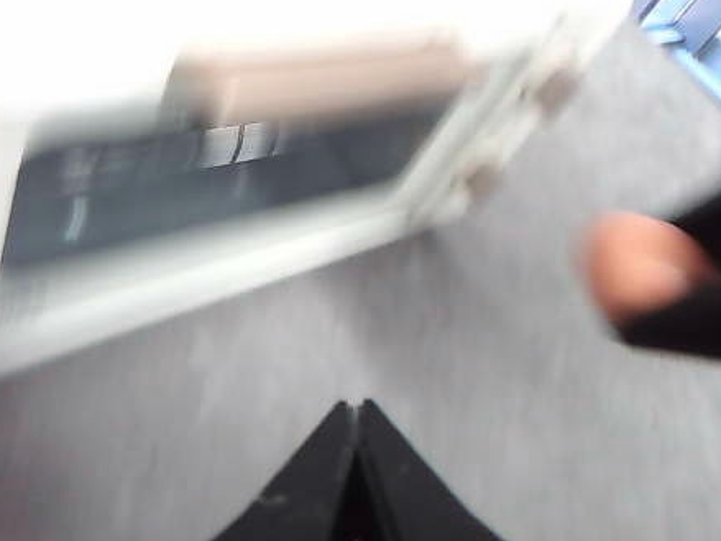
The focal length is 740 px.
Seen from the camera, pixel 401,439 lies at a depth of 0.105 m.
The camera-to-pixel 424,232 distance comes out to 0.537 m.
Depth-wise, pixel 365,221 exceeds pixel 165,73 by 0.211 m.
